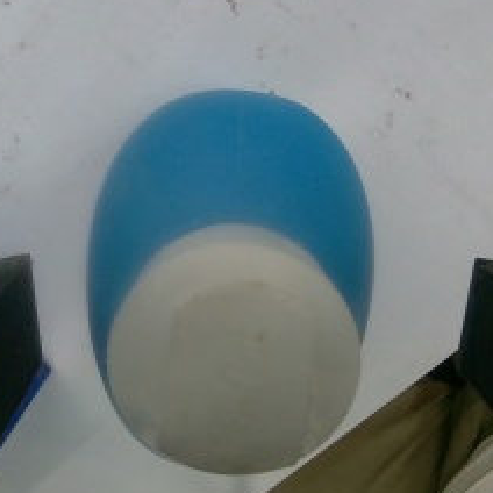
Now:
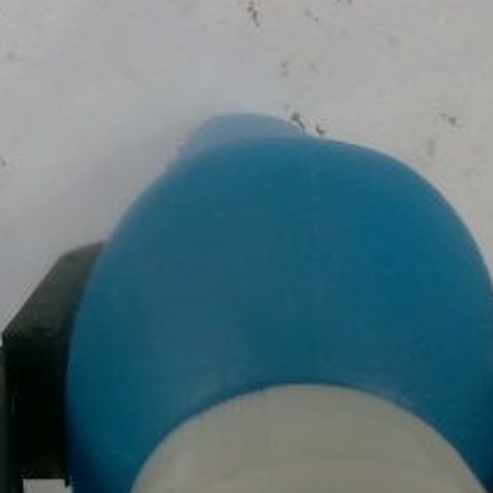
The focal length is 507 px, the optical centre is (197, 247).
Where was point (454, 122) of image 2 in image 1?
[409, 96]
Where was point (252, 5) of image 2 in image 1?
out of view
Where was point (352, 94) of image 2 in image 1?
[319, 73]
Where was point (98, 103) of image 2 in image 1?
[99, 85]
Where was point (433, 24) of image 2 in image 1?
[389, 11]
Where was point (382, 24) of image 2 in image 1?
[344, 12]
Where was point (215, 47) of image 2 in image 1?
[199, 34]
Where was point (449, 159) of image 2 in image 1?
[406, 129]
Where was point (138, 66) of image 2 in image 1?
[133, 52]
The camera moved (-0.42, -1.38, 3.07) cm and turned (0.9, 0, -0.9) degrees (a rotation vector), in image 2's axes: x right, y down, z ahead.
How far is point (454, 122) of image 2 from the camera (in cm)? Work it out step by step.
In image 1: (409, 96)
Lens distortion: small
Corrected for the turn = (409, 96) rotated by (-0.9, 0, 0.9) degrees = (410, 108)
Disparity in x = 410 − 454 = -44 px
Pixels from centre = 410 − 197 = 213 px
Depth = (focal length × move right − pixels from centre × move ahead) ÷ disparity = (507 × (-0.42) − 213 × 3.07) ÷ (-44) = (-212.94 − 653.91) ÷ (-44) = -866.85 ÷ (-44) = 19.7 cm
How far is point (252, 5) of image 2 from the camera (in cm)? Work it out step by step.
In image 1: out of view, so can't triangulate
Depth ≈ 19.0 cm
